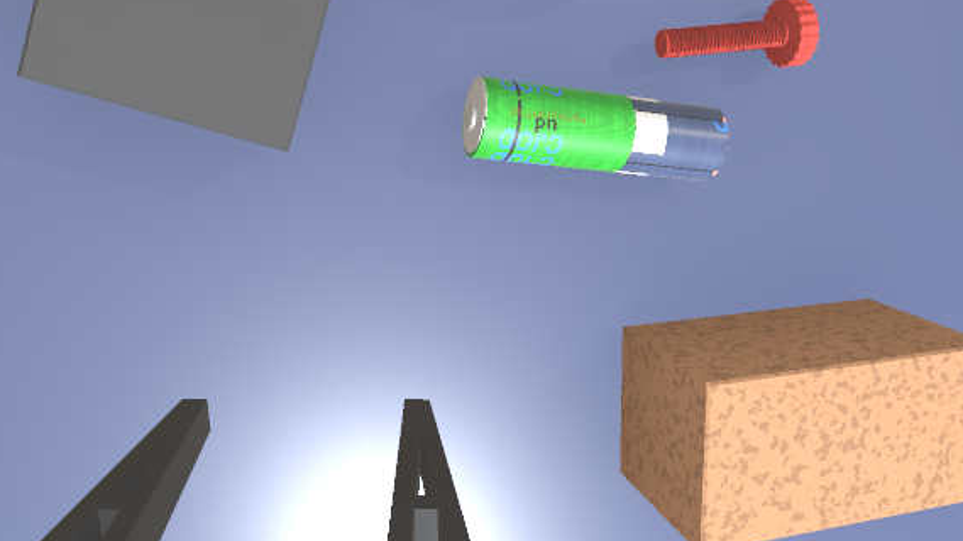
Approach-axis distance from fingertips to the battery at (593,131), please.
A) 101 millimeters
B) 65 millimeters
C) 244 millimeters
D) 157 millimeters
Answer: A
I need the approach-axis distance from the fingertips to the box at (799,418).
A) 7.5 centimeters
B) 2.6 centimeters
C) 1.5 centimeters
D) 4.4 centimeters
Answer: A
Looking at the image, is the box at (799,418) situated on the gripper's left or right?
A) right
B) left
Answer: A
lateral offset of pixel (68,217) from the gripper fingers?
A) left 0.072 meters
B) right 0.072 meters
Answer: A
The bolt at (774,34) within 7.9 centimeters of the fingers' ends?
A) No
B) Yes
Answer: A
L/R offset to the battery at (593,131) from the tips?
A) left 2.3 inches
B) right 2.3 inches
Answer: B
